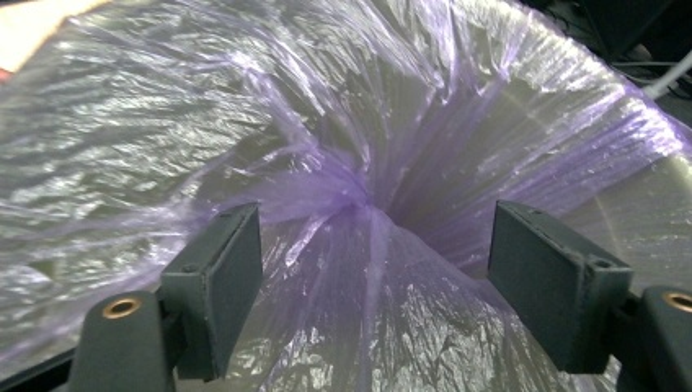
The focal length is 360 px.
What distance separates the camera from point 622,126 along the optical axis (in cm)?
13.5

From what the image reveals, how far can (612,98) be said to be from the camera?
0.136 metres

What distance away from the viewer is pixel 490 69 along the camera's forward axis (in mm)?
157

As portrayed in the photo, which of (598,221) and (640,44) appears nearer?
(598,221)

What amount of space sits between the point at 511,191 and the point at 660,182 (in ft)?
0.167

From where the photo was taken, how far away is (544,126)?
0.150 m

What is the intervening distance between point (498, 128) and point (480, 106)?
13 mm

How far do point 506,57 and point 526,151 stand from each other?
0.041m

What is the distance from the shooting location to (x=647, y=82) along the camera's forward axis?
1514 millimetres

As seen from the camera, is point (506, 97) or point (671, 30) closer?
point (506, 97)

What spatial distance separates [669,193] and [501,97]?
0.071m

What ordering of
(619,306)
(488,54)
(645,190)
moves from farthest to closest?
(488,54)
(645,190)
(619,306)

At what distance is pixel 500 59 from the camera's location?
15.4cm

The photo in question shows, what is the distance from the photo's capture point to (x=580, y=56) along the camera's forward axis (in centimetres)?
14.1

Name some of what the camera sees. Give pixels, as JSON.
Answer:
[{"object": "purple bag", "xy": [359, 203]}]

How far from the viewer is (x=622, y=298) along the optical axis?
0.066 m

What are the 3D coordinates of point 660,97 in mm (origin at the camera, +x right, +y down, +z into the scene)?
(1347, -423, 1508)

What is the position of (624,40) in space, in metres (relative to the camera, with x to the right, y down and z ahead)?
(1.067, -0.597, 1.347)
